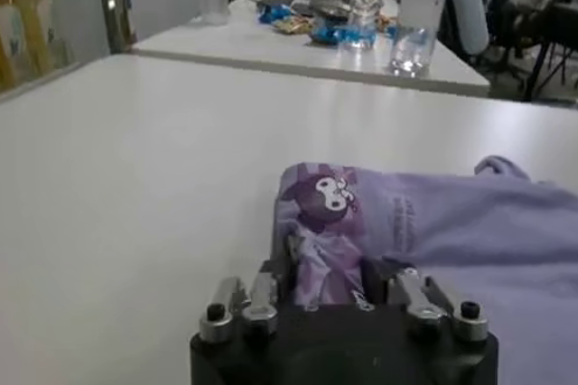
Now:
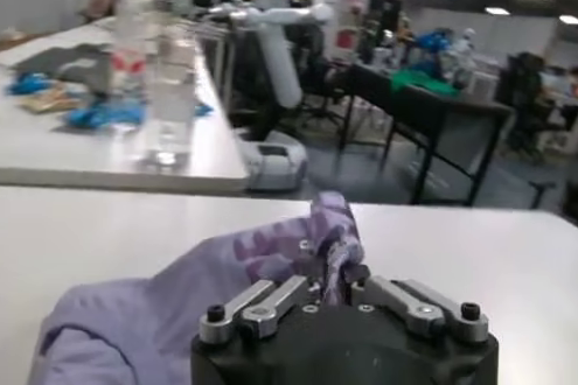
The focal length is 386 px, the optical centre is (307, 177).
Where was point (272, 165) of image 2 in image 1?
hidden
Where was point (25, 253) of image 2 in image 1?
[334, 115]
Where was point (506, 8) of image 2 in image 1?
out of view
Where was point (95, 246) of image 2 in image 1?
[383, 116]
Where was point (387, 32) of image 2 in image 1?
out of view
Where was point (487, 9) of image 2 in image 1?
out of view
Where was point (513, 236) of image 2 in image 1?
out of view
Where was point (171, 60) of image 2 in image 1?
out of view
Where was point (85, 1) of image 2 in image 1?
out of view
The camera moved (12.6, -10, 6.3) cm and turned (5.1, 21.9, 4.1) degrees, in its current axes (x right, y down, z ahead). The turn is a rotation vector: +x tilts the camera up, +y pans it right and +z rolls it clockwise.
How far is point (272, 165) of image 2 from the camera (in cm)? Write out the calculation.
Match in image 1: hidden, so can't triangulate
Depth ≈ 218.2 cm
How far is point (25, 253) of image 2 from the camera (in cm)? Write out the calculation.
Match in image 1: (334, 115)
Lens distortion: small
Corrected for the turn = (334, 115) rotated by (-5.1, -21.9, -4.1) degrees = (179, 152)
Shift in x = 179 - 25 = 154 px
Pixels from centre = 179 - 307 = -128 px
Depth = (focal length · move right - pixels from centre · move ahead) / shift = (386 · 12.6 - (-128) · 6.3) / 154 = (4863.6 - (-806.4)) / 154 = 5670 / 154 = 36.8 cm
